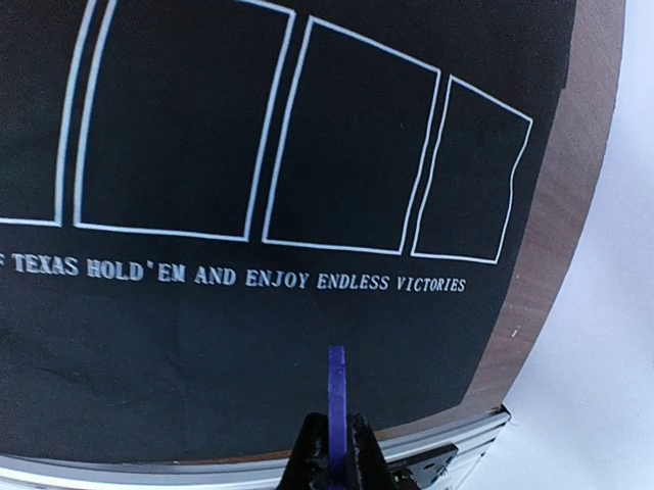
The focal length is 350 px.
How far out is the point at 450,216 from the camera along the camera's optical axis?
0.182 metres

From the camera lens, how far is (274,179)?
0.440 feet

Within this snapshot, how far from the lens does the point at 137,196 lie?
112 mm

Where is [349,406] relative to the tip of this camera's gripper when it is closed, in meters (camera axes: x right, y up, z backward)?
(0.010, -0.047, -0.106)

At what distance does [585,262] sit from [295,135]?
0.349m

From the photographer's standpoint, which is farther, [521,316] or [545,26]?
[521,316]

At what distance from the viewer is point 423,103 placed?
0.151 metres

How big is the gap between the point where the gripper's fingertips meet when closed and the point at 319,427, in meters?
0.013

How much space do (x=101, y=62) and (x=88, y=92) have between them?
0.037 feet

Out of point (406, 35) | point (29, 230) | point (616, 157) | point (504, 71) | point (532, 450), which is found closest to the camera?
point (29, 230)

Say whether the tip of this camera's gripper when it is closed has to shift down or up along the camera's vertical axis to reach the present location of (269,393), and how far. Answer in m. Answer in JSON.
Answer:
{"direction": "down", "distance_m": 0.025}

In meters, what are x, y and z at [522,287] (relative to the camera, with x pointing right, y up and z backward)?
(0.164, -0.039, -0.265)

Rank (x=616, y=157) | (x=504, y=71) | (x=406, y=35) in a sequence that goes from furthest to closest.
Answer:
(x=616, y=157) → (x=504, y=71) → (x=406, y=35)

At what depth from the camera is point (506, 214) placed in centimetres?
20.3

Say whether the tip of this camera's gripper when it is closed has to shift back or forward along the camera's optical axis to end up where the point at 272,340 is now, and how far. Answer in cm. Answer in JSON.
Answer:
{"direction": "forward", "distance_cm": 6.7}

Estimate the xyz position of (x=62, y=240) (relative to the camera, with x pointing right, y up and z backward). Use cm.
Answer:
(-10.0, 0.1, -10.3)

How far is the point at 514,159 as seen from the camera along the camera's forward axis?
191mm

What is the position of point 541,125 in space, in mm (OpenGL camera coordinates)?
(138, 77, -191)

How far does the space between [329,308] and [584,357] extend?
1.081ft

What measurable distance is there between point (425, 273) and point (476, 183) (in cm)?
5.9

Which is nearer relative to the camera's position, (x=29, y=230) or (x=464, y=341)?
(x=29, y=230)

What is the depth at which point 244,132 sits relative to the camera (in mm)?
123

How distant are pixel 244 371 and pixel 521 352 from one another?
0.297 metres

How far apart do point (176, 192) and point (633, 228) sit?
0.408 meters

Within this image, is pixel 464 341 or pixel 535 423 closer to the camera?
pixel 464 341

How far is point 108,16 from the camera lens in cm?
8.5

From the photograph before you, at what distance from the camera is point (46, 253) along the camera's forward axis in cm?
10.0
